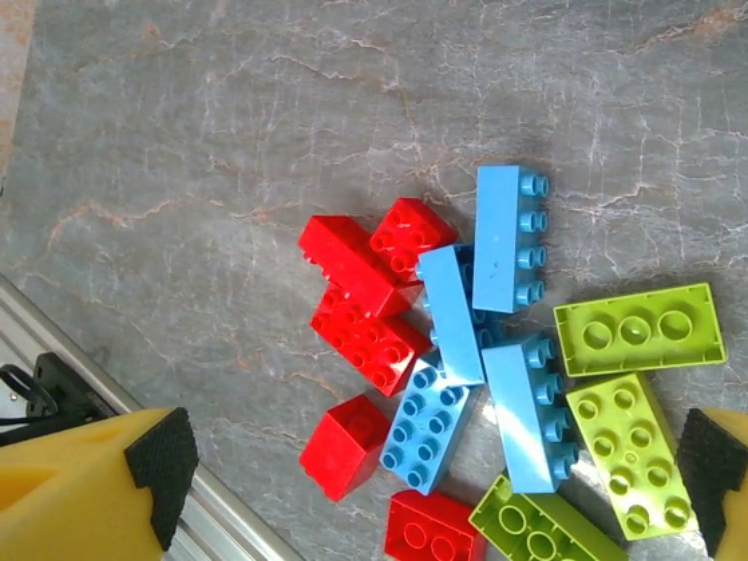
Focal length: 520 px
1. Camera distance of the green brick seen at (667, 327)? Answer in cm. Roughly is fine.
It's 22cm away.
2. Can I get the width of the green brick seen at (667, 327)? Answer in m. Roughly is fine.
It measures about 0.03m.
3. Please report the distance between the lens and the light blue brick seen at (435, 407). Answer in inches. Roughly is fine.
That's 10in.
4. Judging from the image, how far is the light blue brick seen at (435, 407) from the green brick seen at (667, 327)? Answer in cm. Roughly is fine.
Roughly 11cm.
